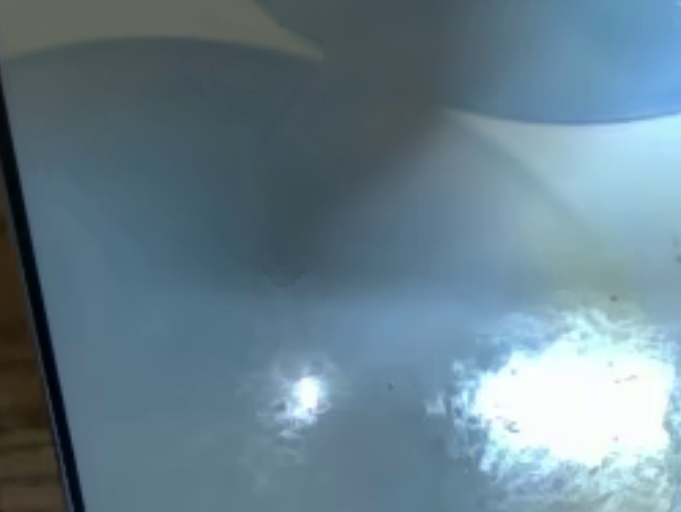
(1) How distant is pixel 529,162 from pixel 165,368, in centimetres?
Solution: 4.3
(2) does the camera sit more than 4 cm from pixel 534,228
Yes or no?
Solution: Yes
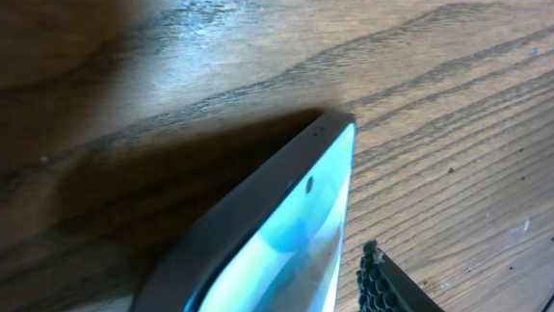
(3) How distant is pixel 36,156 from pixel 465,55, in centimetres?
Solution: 13.1
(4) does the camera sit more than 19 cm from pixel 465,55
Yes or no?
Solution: No
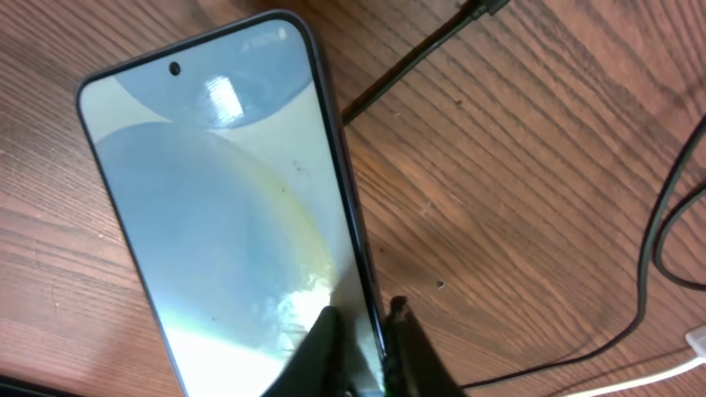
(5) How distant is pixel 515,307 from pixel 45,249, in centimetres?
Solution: 33.3
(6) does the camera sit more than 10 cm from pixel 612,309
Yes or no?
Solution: Yes
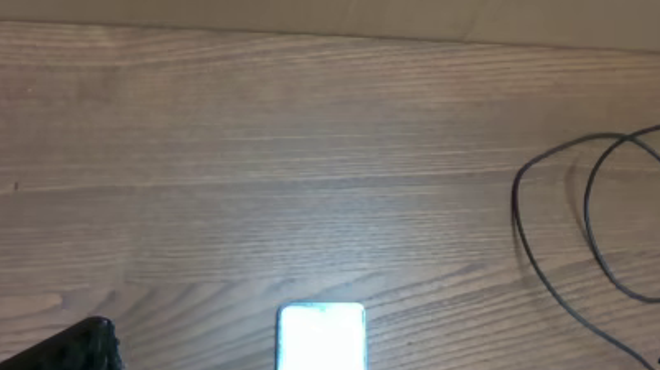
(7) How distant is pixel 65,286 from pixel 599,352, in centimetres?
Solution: 49.4
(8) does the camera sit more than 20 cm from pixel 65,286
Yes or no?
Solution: Yes
